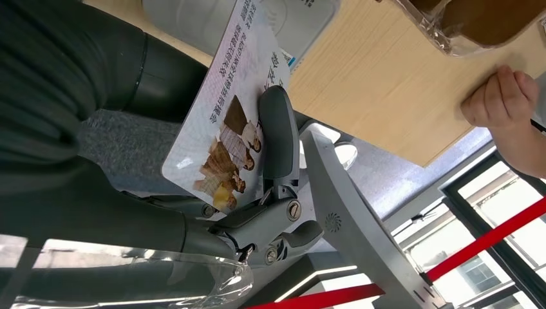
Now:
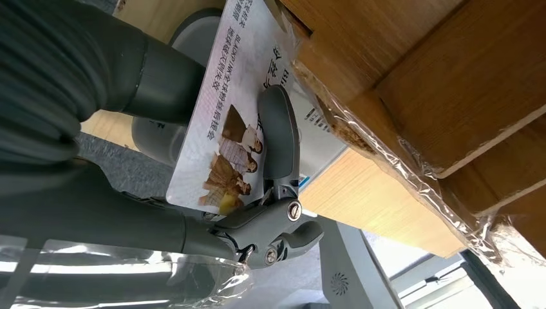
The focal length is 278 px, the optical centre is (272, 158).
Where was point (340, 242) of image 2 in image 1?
[331, 185]
